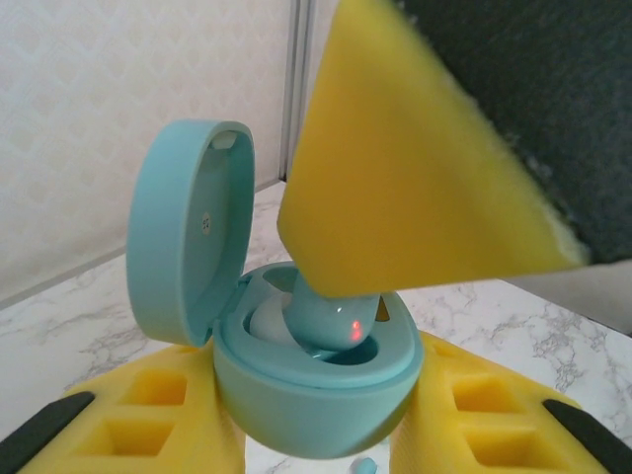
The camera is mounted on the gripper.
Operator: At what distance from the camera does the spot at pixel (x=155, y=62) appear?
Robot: Around 543 mm
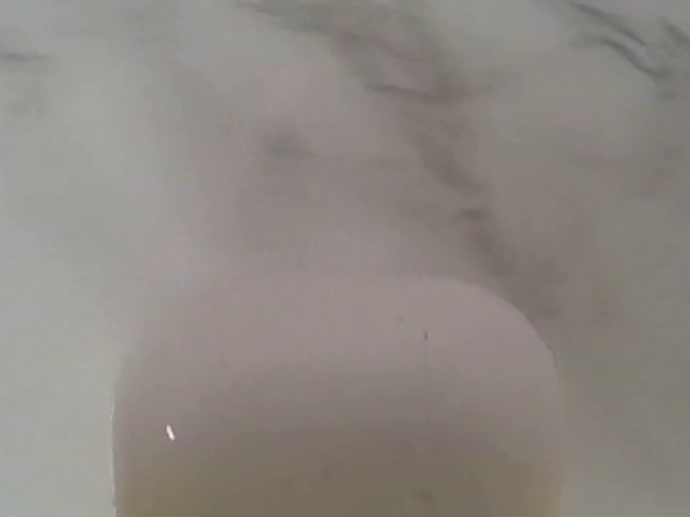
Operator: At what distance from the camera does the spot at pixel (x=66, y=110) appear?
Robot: Around 119 mm
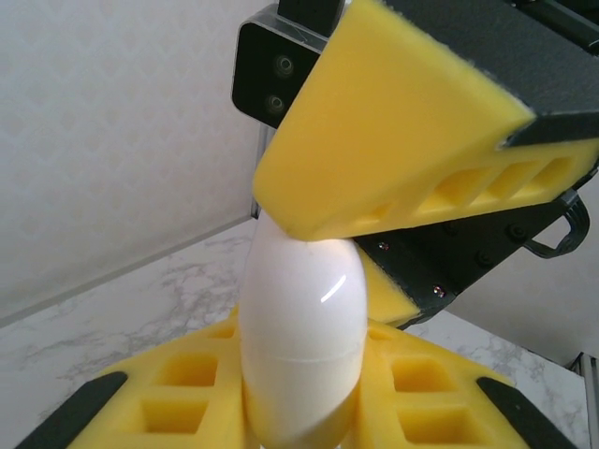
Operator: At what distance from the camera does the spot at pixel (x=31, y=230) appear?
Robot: Around 510 mm
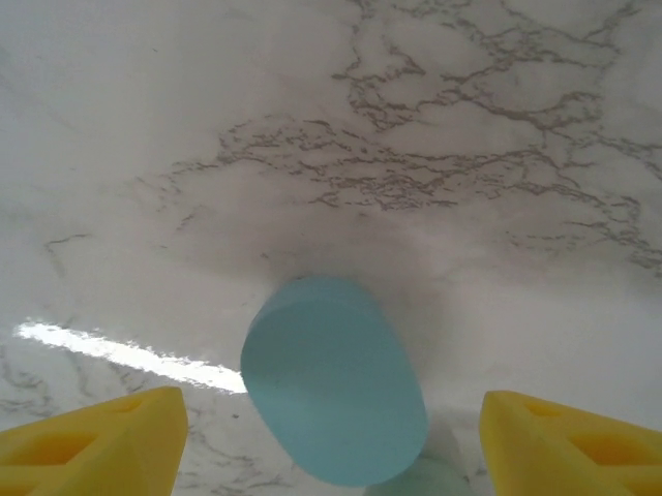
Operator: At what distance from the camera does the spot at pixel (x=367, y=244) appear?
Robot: Around 119 mm
